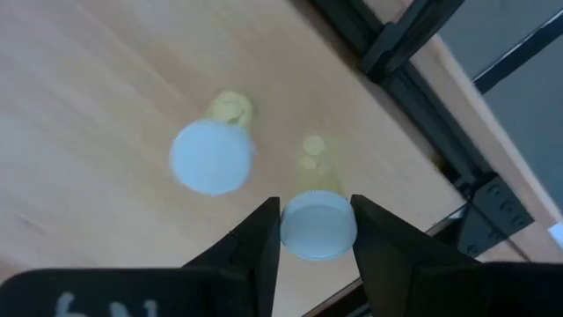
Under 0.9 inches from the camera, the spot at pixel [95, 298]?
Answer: no
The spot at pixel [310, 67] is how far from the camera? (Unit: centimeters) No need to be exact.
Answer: 14 centimeters
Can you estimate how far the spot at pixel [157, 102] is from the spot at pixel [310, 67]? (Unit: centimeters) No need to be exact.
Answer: 8 centimeters
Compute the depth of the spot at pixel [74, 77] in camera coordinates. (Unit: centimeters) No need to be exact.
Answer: 14 centimeters
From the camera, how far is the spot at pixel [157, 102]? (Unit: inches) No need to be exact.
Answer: 6 inches
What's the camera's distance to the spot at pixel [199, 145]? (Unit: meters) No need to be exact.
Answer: 0.09 meters
